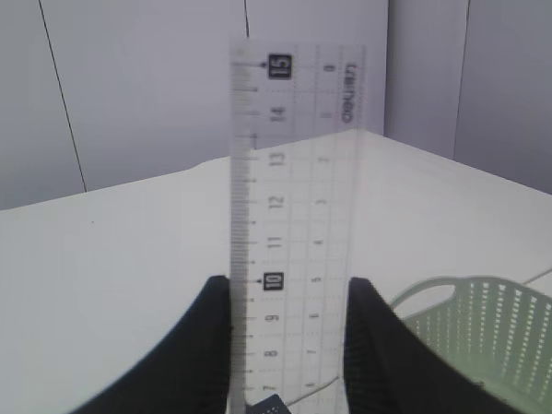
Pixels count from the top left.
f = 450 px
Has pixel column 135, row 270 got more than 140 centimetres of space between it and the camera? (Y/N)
N
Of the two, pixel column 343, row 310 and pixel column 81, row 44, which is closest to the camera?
pixel column 343, row 310
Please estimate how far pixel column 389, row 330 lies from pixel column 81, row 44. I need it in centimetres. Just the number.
86.8
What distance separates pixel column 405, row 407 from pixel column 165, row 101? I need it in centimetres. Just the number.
91.3
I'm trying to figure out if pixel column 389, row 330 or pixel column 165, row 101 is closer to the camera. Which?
pixel column 389, row 330
